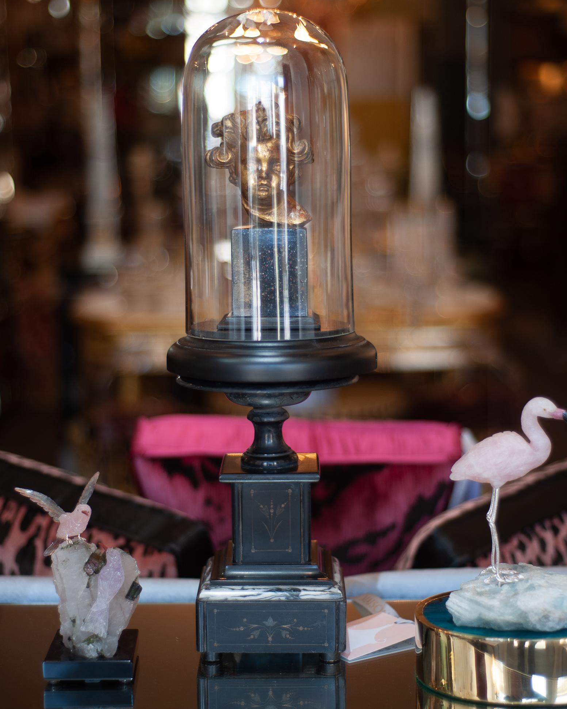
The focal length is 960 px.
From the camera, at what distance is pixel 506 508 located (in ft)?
5.16

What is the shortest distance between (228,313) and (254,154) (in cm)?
20

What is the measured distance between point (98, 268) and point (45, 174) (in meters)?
3.07

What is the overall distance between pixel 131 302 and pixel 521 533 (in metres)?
2.64

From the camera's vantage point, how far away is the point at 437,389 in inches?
151

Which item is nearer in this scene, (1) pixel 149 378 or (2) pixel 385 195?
(1) pixel 149 378

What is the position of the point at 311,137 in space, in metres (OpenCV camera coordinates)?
(0.04, -0.30, 1.32)

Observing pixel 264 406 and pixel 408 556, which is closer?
pixel 264 406

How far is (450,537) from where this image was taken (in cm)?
151

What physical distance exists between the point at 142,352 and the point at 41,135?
4.92m

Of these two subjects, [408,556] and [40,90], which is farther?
[40,90]

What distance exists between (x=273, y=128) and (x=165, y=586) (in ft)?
2.20

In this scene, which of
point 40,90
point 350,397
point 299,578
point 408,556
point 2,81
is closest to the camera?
point 299,578

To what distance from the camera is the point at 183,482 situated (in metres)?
1.79

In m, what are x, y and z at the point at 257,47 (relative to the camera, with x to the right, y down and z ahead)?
(-0.04, -0.42, 1.31)

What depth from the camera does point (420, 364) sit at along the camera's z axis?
366cm

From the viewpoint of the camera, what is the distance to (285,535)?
1168 mm

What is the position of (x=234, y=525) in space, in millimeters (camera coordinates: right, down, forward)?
(-59, 207, 1171)

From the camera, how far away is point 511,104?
830 cm

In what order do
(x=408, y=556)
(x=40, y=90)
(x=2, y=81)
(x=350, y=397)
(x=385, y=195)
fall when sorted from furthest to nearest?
(x=40, y=90)
(x=2, y=81)
(x=385, y=195)
(x=350, y=397)
(x=408, y=556)

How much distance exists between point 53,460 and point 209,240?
316 centimetres

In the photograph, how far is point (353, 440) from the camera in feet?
5.95

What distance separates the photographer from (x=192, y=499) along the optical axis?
70.4 inches
